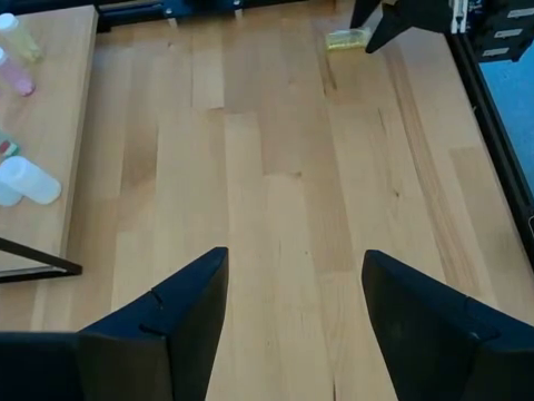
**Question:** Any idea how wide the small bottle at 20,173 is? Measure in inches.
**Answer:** roughly 1.3 in

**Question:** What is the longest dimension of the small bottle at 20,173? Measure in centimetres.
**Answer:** roughly 6.6 cm

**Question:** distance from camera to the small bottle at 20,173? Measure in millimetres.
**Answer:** roughly 368 mm

